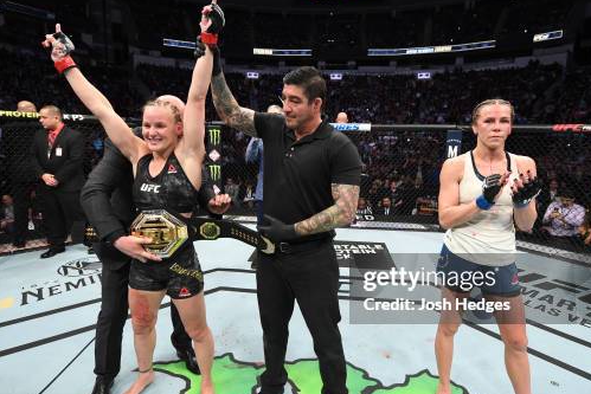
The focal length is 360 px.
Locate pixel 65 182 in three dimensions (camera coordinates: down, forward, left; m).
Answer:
(-0.17, 4.16, 2.73)

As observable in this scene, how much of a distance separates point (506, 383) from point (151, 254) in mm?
2329

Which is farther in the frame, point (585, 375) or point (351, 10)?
point (351, 10)

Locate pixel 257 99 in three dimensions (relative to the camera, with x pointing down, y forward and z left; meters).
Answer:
(-6.16, 22.94, 2.45)

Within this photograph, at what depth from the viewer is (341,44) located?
23376mm

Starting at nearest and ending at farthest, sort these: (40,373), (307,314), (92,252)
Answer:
(307,314)
(40,373)
(92,252)

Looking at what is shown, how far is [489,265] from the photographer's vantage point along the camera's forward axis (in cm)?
183

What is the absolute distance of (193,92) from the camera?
1689 mm

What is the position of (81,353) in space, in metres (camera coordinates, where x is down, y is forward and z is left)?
(1.12, 2.47, 1.53)

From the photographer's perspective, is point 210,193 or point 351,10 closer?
point 210,193

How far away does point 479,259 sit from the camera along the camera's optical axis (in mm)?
1850

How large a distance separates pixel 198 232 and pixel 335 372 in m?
0.98

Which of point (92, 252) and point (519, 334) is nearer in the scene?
point (519, 334)

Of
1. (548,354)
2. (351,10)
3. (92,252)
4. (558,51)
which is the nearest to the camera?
(548,354)

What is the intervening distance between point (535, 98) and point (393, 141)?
9624mm

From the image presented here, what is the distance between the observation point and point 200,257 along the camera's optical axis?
14.3 ft

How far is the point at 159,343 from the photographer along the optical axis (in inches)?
103

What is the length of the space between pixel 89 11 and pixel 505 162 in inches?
916

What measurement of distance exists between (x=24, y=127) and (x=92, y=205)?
381 cm

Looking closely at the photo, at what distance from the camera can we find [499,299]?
1852mm

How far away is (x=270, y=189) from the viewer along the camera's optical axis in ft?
5.96

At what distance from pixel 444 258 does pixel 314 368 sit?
114cm

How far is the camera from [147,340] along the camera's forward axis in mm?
1996
